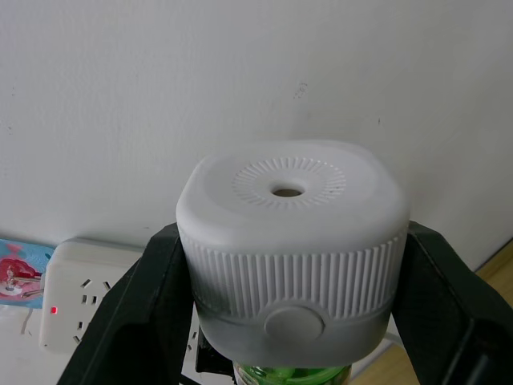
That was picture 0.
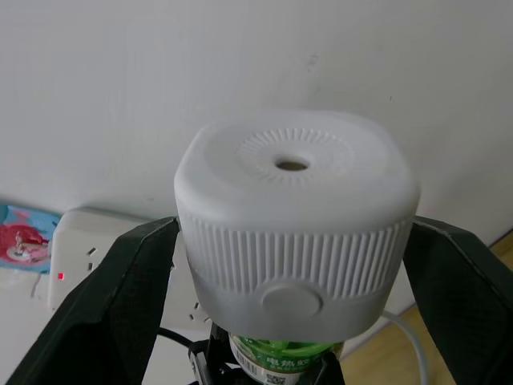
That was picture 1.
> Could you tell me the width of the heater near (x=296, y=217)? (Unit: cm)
about 5.3 centimetres
